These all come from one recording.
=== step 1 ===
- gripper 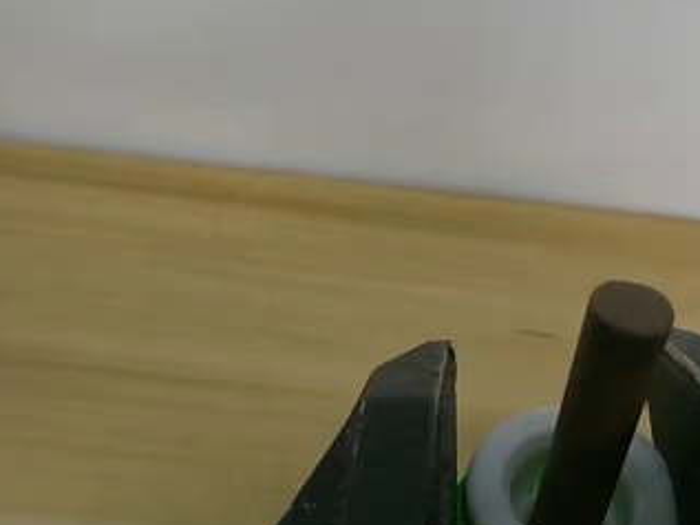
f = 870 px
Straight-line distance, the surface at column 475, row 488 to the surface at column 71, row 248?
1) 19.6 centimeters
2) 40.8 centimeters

1)

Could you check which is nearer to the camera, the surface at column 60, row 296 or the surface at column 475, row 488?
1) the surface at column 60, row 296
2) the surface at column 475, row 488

2)

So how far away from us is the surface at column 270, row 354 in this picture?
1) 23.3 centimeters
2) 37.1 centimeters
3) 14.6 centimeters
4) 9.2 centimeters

1)

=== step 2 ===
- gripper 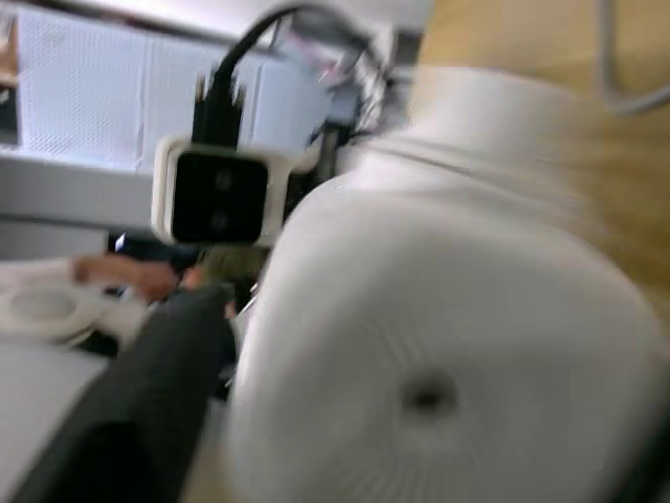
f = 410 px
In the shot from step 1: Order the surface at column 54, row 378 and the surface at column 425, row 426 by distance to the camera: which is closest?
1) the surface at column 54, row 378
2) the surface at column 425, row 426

2)

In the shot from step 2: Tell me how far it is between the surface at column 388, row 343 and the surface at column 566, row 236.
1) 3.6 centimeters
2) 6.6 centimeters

1)

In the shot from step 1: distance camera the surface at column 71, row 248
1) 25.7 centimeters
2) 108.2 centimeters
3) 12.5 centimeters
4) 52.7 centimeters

1)

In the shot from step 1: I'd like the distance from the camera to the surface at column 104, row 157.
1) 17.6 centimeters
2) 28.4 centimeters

2)

